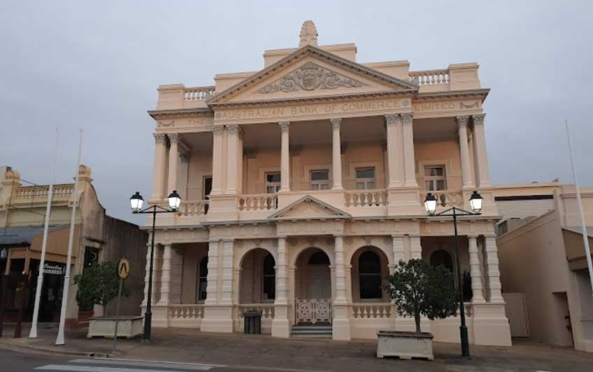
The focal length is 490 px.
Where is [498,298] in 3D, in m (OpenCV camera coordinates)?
(8.23, 4.58, 20.09)

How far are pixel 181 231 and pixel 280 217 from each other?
508cm

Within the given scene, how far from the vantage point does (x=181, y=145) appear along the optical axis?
25281mm

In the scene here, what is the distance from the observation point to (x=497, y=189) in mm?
35001

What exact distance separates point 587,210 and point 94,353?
17.9 meters

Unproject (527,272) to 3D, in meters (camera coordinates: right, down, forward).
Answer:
(10.74, 4.01, 22.89)

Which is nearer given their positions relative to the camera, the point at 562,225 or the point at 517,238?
the point at 562,225

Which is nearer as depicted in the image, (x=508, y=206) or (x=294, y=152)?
(x=294, y=152)

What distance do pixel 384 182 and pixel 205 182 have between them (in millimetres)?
9378

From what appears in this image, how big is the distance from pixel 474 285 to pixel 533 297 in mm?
4055

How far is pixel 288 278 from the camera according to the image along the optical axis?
20953 millimetres

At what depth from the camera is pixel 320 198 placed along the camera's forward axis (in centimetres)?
2153

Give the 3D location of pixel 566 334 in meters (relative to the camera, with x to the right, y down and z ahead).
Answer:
(10.70, 5.88, 19.49)

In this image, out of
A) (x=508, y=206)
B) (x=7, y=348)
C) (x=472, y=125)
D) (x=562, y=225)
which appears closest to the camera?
(x=7, y=348)

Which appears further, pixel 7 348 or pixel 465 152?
pixel 465 152

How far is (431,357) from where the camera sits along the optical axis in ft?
45.8

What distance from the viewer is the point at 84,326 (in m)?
22.6

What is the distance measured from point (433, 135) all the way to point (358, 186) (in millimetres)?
4571

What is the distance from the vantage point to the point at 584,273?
59.8 ft

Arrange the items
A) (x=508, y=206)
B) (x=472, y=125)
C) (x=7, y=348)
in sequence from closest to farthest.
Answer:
(x=7, y=348), (x=472, y=125), (x=508, y=206)

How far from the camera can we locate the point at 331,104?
886 inches

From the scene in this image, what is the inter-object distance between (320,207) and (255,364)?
924cm

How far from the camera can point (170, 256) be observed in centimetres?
2278
